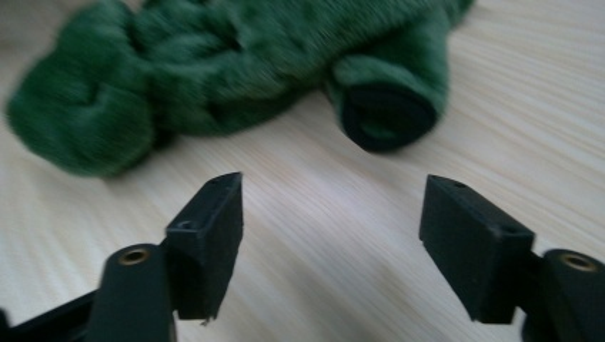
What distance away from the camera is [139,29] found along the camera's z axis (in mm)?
149

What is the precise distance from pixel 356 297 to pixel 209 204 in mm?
74

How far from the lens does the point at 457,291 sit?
79 mm

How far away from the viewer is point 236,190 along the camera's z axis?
0.287 feet

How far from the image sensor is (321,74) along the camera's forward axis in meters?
0.16

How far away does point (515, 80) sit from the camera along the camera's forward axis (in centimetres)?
17.8

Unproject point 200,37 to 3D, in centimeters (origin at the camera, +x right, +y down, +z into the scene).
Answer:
(-5.0, -6.5, 15.1)

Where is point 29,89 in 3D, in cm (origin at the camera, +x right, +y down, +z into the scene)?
(-12.2, -3.7, 13.8)

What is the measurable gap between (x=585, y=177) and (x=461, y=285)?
4.53 inches

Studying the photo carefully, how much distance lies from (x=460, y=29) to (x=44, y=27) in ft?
1.01

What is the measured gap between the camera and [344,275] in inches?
4.88

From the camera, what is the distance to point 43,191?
0.506 feet

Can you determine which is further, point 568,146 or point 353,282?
point 568,146

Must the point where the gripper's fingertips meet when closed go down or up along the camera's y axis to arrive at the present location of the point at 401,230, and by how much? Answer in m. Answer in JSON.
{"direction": "down", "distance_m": 0.019}

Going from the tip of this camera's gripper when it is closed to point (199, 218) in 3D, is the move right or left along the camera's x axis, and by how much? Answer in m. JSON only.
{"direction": "left", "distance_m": 0.032}

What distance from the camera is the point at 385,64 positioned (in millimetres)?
139

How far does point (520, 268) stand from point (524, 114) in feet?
0.43

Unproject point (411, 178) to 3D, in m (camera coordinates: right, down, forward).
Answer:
(0.052, 0.004, 0.146)

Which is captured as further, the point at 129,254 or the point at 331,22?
the point at 331,22

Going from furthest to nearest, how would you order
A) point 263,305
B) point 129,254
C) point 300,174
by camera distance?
point 300,174, point 263,305, point 129,254

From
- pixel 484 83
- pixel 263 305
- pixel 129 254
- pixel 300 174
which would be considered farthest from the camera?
pixel 484 83

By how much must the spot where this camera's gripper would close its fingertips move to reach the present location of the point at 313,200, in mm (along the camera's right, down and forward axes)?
(-4, 7, 31)

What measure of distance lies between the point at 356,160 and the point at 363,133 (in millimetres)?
14

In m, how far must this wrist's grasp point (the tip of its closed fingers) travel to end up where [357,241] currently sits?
0.03

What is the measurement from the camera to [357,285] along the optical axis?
0.399 ft

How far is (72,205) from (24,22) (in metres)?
0.20

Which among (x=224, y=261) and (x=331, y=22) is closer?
(x=224, y=261)
